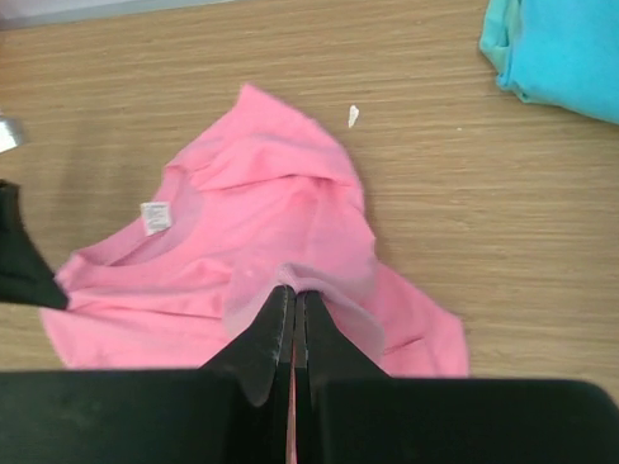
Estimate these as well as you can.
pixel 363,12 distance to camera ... 0.607 meters.
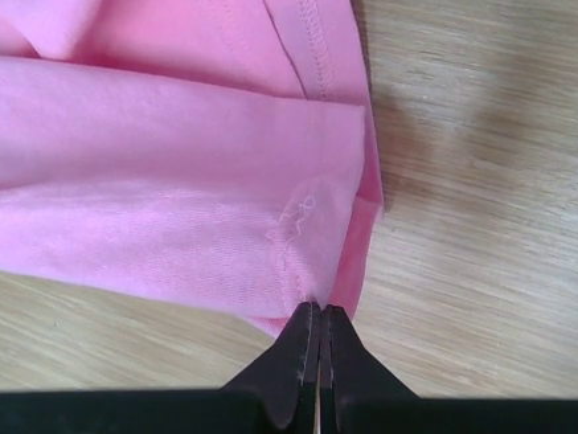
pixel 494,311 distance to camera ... 0.213 meters.
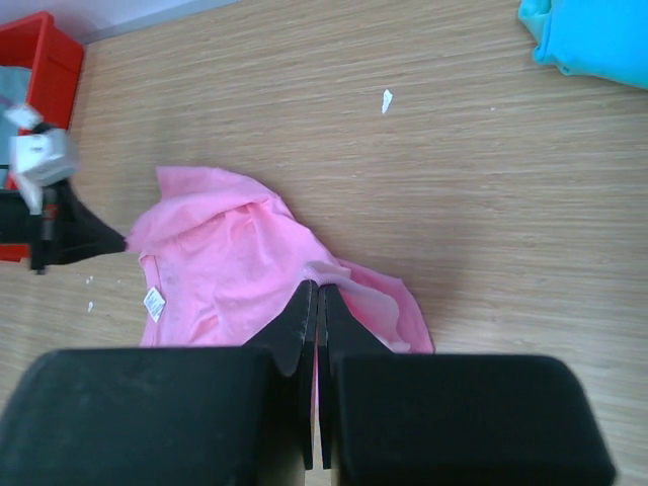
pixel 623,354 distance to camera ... 0.326 meters.
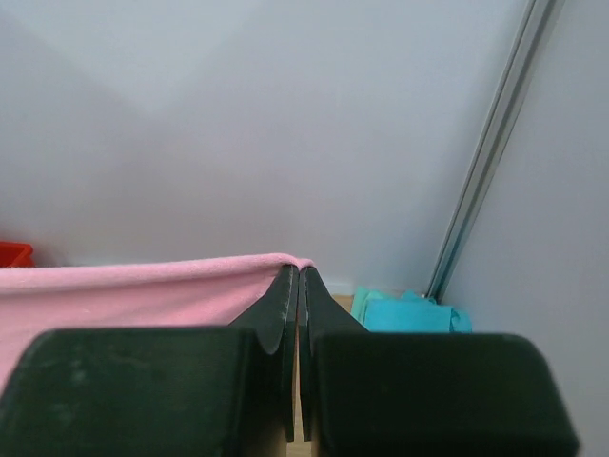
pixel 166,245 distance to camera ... 0.840 meters.
